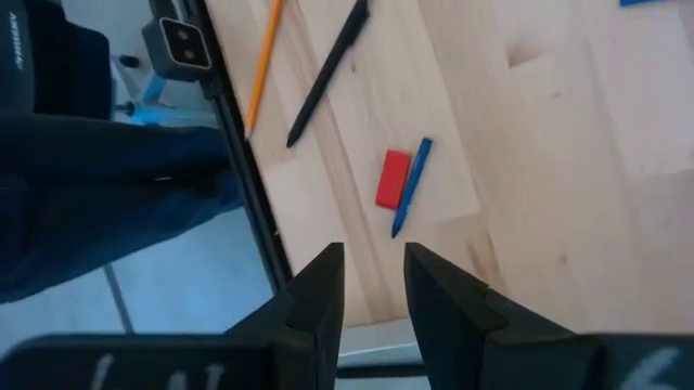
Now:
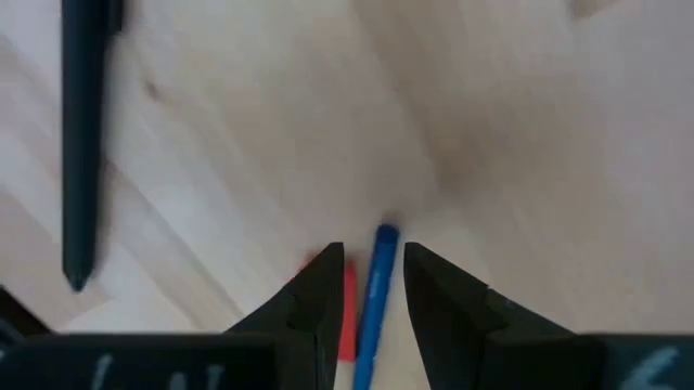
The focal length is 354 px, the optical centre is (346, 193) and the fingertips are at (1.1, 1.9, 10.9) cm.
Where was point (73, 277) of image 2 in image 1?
[289, 140]
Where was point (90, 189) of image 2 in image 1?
[317, 99]
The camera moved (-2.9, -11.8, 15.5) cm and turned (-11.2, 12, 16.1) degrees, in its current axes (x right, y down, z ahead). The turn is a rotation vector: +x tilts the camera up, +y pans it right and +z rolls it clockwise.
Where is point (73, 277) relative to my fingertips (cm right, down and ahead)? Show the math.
Match in image 1: (289, 140)
Lens distortion: small
Without the rotation = (289, 140) rotated by (11.2, -12, -16.1) degrees = (180, 92)
Shift in y = 92 - 277 = -185 px
Pixels from centre = 92 - 193 = -101 px
Depth = (focal length * move down - pixels from centre * move ahead) / shift = (354 * (-11.8) - (-101) * 15.5) / (-185) = (-4177.2 - (-1565.5)) / (-185) = -2611.7 / (-185) = 14.1 cm
Right of the camera ≈ -11.1 cm
Down from the camera ≈ 3.4 cm
Offset = (right, down, depth) - fingertips = (-11.1, 3.4, 14.1) - (1.1, 1.9, 10.9) = (-12.2, 1.5, 3.2) cm
Would the fingertips close on that exact spot? no
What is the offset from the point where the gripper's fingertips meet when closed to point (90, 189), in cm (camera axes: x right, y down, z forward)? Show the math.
Match in image 1: (317, 99)
Lens distortion: small
Without the rotation = (317, 99) rotated by (11.2, -12, -16.1) degrees = (196, 38)
Shift in y = 38 - 189 = -151 px
Pixels from centre = 38 - 193 = -155 px
Depth = (focal length * move down - pixels from centre * move ahead) / shift = (354 * (-11.8) - (-155) * 15.5) / (-151) = (-4177.2 - (-2402.5)) / (-151) = -1774.7 / (-151) = 11.8 cm
Right of the camera ≈ -8.7 cm
Down from the camera ≈ -0.2 cm
Offset = (right, down, depth) - fingertips = (-8.7, -0.2, 11.8) - (1.1, 1.9, 10.9) = (-9.8, -2.1, 0.9) cm
Would the fingertips close on that exact spot? no
